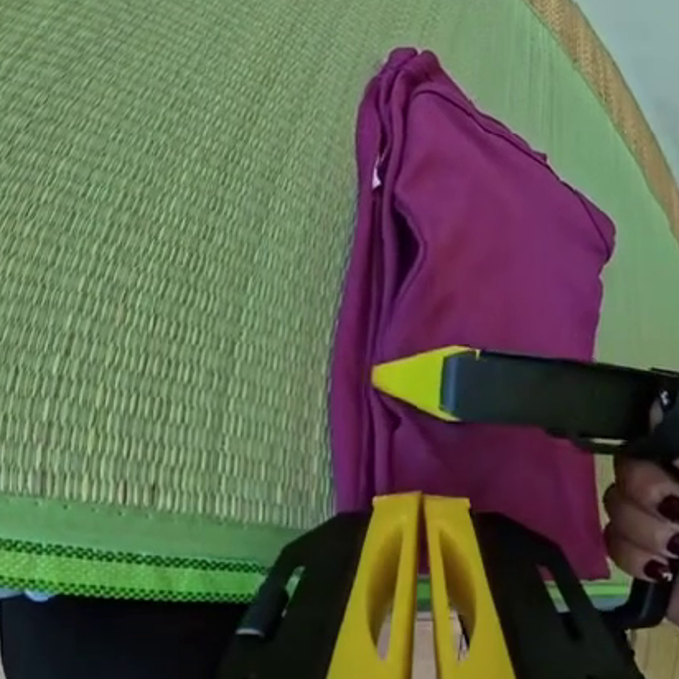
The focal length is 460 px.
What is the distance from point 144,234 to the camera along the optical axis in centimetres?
21.7

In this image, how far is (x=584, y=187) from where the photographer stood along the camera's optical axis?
1.988 ft

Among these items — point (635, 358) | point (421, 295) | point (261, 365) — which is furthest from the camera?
point (635, 358)

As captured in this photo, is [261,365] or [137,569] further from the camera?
[261,365]

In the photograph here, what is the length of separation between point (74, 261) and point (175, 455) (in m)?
0.097

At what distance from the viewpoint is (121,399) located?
18.6cm

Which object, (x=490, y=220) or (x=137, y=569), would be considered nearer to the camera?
(x=137, y=569)

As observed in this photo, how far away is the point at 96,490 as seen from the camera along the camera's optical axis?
166 mm

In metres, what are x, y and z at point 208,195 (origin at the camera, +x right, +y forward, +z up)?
(-0.068, 0.245, 0.078)

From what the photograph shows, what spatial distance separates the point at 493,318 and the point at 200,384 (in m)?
0.219

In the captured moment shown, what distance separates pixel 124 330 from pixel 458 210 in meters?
0.240

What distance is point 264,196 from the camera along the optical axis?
0.266 meters

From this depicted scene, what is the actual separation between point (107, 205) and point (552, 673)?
9.56 inches

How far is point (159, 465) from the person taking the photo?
184 mm

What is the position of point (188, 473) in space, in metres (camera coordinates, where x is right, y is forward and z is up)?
(-0.066, 0.190, -0.053)

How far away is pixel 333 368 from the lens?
25.7cm

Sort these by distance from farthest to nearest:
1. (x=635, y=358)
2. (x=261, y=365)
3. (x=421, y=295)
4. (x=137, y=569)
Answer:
1. (x=635, y=358)
2. (x=421, y=295)
3. (x=261, y=365)
4. (x=137, y=569)

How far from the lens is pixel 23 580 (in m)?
0.140

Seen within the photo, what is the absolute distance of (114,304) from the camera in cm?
19.8

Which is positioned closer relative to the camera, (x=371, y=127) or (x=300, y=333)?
(x=300, y=333)

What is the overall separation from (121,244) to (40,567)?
0.139 m

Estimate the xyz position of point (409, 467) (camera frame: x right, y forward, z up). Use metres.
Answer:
(0.038, 0.245, -0.069)

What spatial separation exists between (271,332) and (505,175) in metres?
0.271
